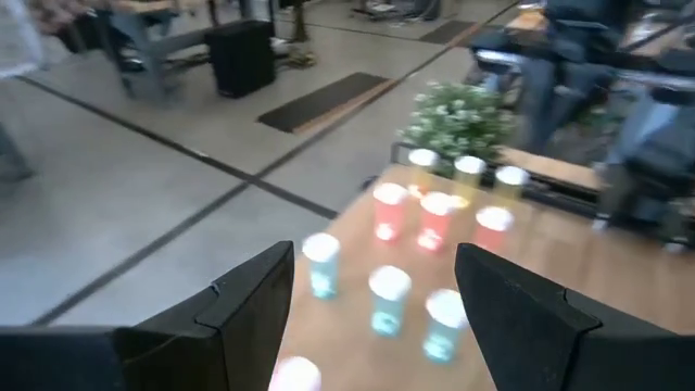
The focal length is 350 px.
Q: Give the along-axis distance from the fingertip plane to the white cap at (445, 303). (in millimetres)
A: Something like 116 mm.
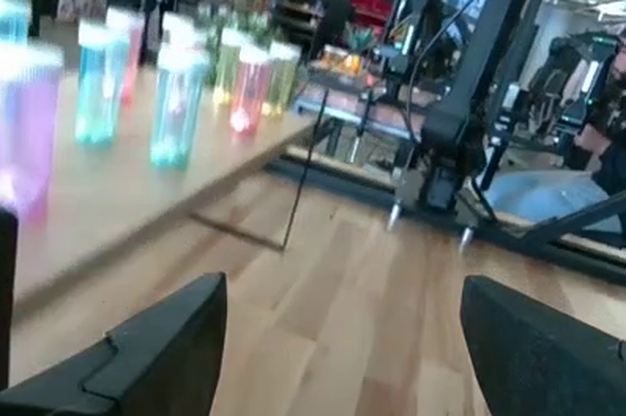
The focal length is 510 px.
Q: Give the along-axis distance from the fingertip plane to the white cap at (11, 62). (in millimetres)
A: Something like 79 mm.
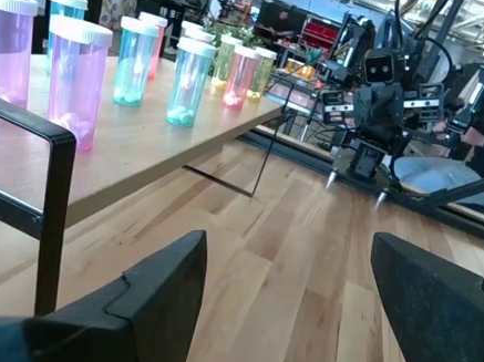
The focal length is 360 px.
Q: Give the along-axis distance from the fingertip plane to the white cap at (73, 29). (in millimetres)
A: Something like 76 mm.
